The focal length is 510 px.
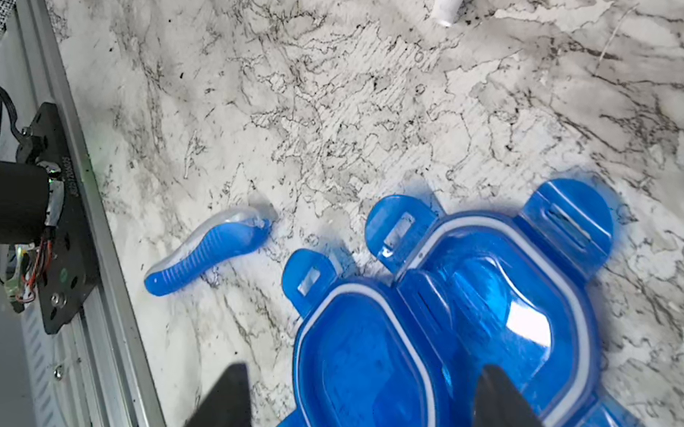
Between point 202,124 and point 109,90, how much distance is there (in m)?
0.142

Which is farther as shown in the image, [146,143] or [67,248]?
[67,248]

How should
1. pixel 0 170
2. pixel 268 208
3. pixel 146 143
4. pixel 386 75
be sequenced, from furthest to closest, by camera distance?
pixel 0 170
pixel 146 143
pixel 268 208
pixel 386 75

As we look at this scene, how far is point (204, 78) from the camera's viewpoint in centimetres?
35.5

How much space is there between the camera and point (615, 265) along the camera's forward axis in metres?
0.188

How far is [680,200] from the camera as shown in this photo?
17.4cm

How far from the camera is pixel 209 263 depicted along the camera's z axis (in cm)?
31.7

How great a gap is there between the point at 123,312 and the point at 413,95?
26.3 centimetres

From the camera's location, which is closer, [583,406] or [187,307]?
[583,406]

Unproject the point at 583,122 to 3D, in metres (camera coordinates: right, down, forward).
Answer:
(0.096, -0.034, 0.195)

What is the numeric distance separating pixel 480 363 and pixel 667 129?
11.0cm

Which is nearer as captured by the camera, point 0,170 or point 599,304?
point 599,304

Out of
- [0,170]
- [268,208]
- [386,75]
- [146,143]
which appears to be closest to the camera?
[386,75]

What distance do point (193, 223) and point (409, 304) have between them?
176 mm

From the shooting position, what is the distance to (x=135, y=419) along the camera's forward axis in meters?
0.361

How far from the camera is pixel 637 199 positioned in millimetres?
183

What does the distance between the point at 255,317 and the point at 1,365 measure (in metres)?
0.321

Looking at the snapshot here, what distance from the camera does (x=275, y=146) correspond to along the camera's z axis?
30.3 centimetres

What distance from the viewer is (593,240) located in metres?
0.187

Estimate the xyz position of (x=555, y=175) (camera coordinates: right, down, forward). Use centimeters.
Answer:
(8.6, -1.5, 20.1)

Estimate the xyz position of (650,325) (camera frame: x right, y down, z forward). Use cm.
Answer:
(10.6, 3.4, 18.0)

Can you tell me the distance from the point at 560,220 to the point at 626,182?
2.7cm

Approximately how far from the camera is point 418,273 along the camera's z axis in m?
0.215
